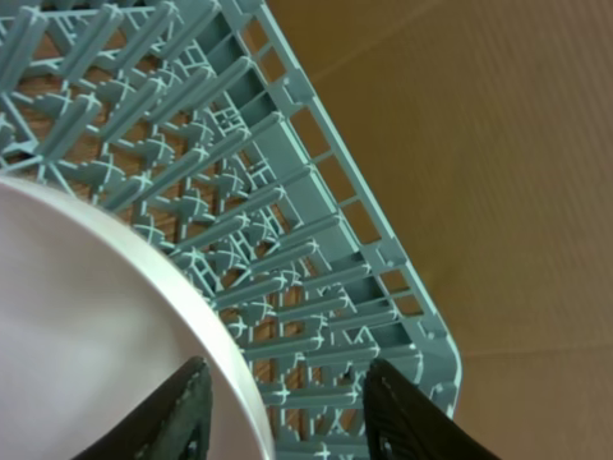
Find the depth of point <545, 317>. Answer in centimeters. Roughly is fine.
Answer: approx. 43 centimeters
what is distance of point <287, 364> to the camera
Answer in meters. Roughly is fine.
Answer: approx. 0.35 meters
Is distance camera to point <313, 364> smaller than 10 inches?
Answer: no
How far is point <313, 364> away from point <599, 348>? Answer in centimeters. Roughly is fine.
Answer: approx. 28 centimeters
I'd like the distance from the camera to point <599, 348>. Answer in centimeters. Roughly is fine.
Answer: approx. 41 centimeters
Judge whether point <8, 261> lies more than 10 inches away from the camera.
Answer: no
